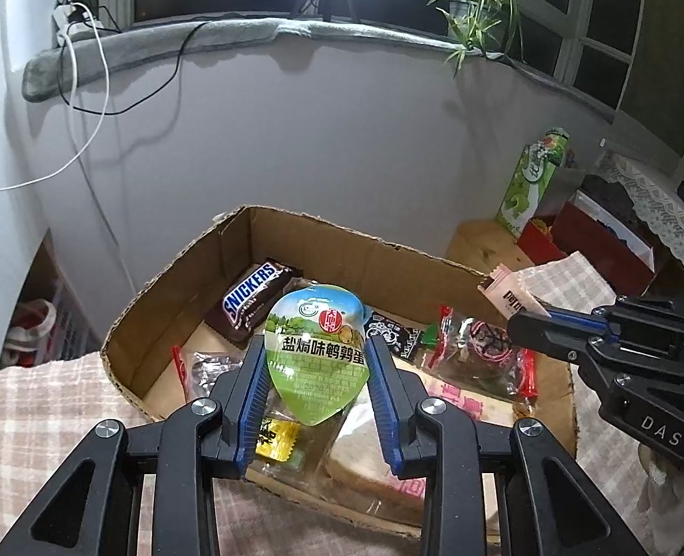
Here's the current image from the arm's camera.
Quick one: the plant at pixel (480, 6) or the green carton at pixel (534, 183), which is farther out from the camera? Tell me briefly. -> The green carton is more distant.
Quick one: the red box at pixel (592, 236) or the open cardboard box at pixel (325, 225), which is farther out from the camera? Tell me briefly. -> The red box is more distant.
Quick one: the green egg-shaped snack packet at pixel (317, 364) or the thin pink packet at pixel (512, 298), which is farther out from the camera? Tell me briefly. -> The thin pink packet is more distant.
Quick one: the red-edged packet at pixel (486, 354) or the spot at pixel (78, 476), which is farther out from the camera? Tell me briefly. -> The red-edged packet at pixel (486, 354) is more distant.
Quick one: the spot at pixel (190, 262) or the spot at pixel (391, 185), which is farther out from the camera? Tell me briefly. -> The spot at pixel (391, 185) is more distant.
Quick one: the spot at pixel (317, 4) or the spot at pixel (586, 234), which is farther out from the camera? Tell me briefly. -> The spot at pixel (586, 234) is more distant.
